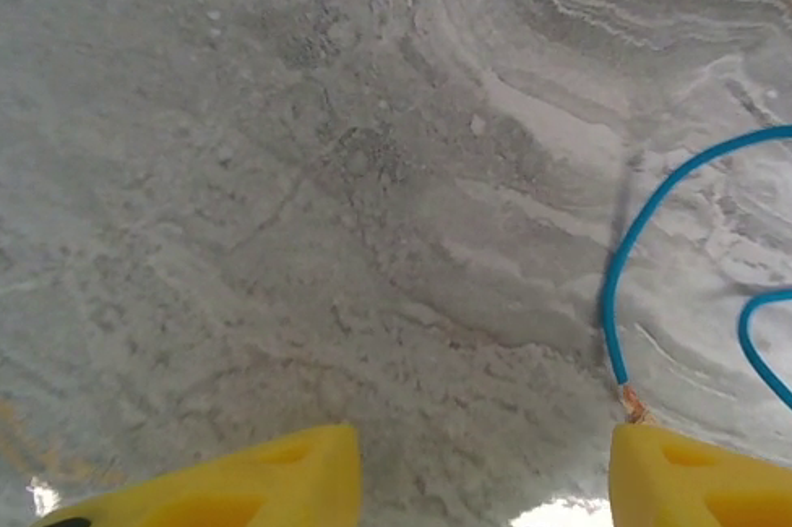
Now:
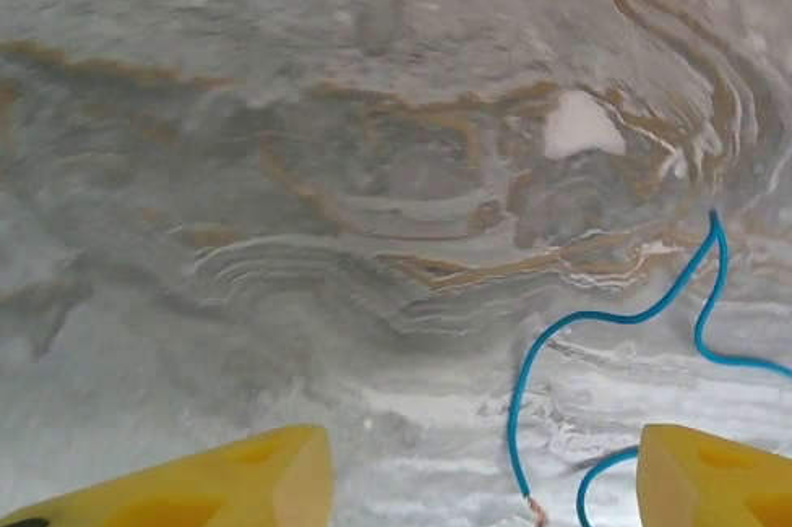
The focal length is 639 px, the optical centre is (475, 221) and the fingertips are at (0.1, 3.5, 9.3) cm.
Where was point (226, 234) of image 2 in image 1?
out of view
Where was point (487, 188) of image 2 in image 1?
out of view
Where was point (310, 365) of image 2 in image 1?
[420, 9]
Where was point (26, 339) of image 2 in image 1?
out of view
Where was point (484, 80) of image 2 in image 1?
out of view
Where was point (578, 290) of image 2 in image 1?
out of view
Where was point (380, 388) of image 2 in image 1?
[508, 79]
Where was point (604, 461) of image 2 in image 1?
[769, 293]
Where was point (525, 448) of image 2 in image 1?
[674, 235]
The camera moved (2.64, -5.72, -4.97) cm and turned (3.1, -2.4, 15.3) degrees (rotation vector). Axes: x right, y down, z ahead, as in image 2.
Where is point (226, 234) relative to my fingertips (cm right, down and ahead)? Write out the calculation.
Match in image 1: out of view, so can't triangulate
Depth ≈ 14.5 cm
Right of the camera = (x − centre x) × depth ÷ focal length = (226 − 475) × 14.5 ÷ 639 = -5.7 cm
Down from the camera = (y − centre y) × depth ÷ focal length = (234 − 221) × 14.5 ÷ 639 = 0.3 cm
From the fingertips = (right, down, depth) − fingertips = (-5.7, 0.3, 14.5) − (0.1, 3.5, 9.3) = (-5.8, -3.2, 5.2) cm
Would closing now pinch that exact spot? no
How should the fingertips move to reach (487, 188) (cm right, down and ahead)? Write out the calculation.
Match in image 1: out of view, so can't triangulate
Depth ≈ 15.7 cm
Right of the camera = (x − centre x) × depth ÷ focal length = (487 − 475) × 15.7 ÷ 639 = 0.3 cm
Down from the camera = (y − centre y) × depth ÷ focal length = (188 − 221) × 15.7 ÷ 639 = -0.8 cm
From the fingertips = (right, down, depth) − fingertips = (0.3, -0.8, 15.7) − (0.1, 3.5, 9.3) = (0.2, -4.3, 6.4) cm
Would closing now pinch that exact spot? no
